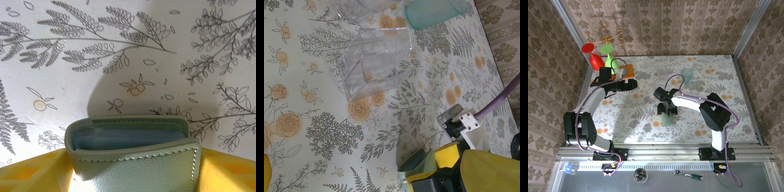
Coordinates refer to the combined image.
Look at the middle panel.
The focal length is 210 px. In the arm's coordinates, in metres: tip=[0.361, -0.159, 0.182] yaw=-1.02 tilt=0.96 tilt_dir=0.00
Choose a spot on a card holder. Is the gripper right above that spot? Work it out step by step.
Card holder: at (416, 160)
Where the gripper would land: (273, 159)
Gap right in the picture ≈ 0.216 m
Gap up in the picture ≈ -0.006 m
Picture right, in the arm's axes = (cos(yaw), sin(yaw)) = (cos(-1.02), sin(-1.02)) = (0.523, -0.852)
Picture up, in the arm's axes = (-sin(yaw), cos(yaw)) = (0.852, 0.523)
Move = gap right × picture right + gap up × picture up = 0.216 × (0.523, -0.852) + (-0.006) × (0.852, 0.523) = (0.108, -0.187) m
Goal = tip + move = (0.361, -0.159) + (0.108, -0.187) = (0.469, -0.346) m
Length of the move = √(0.108² + (-0.187)²) = 0.216 m
Lined up (within 0.02 m)? 0.216 ≥ 0.02, so no
